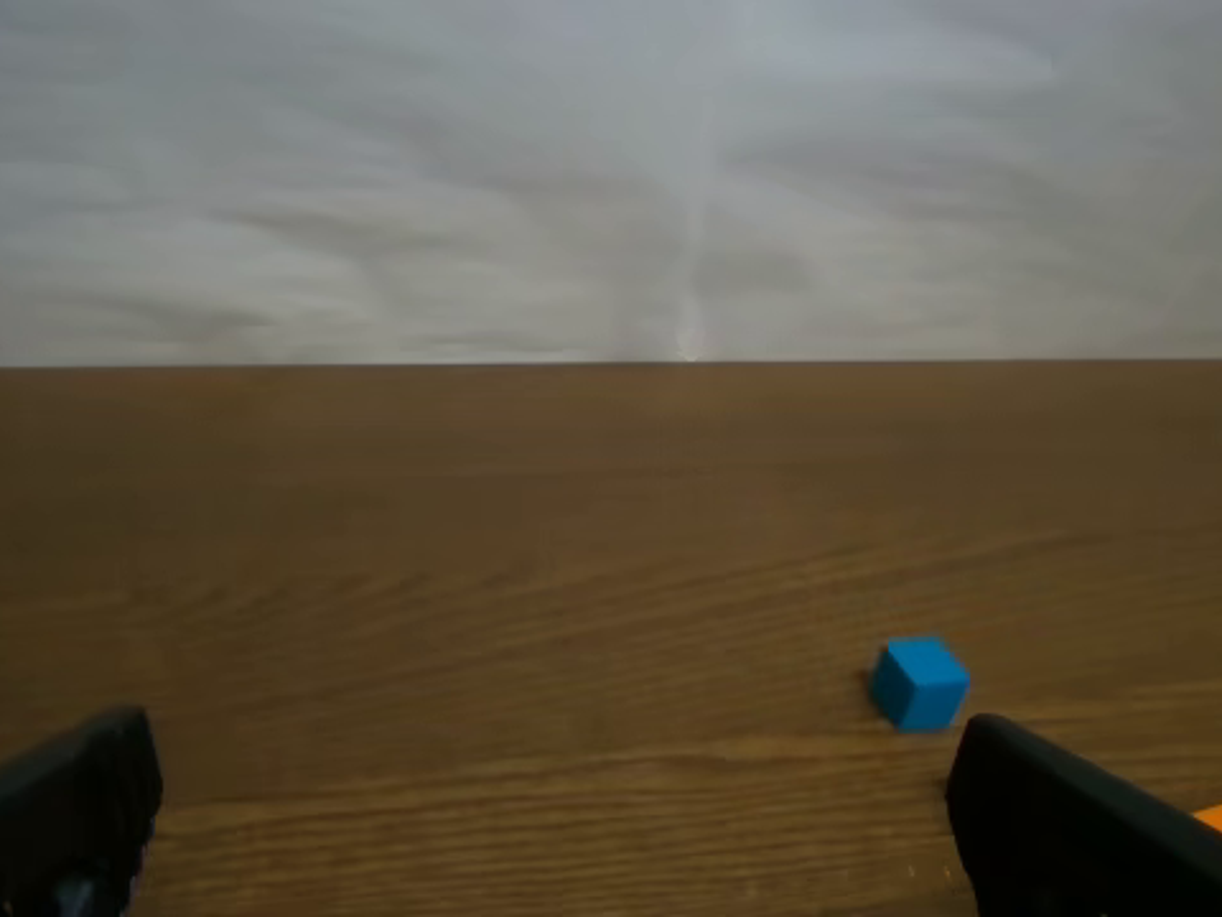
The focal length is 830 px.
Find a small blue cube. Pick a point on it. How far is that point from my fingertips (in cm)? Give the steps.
Where the fingertips would meet: pixel (546, 766), depth ~ 9.6 cm
Small blue cube: pixel (922, 678), depth ~ 33.6 cm
Forward = object depth - fingertip depth = 33.6 - 9.6 = 24.0 cm
Right of the fingertips ~ 15.5 cm
Down from the fingertips ~ 5.4 cm
Straight-line distance = sqrt(forward**2 + right**2 + down**2) = sqrt(24.0**2 + 15.5**2 + 5.4**2) = 29.1 cm
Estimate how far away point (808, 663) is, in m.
0.377
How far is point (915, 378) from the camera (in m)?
0.686
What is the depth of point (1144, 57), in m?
0.617
